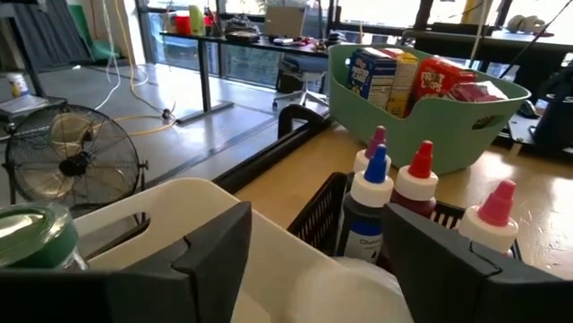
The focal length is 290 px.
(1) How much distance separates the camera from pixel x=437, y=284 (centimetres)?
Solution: 7.2 cm.
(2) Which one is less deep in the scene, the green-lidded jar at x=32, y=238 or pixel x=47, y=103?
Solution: The green-lidded jar at x=32, y=238.
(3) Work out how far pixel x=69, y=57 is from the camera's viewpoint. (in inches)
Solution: 138.1 in.
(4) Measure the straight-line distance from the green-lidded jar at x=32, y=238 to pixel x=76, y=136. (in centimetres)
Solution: 149.9 cm.
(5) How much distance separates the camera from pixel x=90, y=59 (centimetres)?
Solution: 381.0 cm.
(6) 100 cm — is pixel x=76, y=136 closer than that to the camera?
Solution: No.
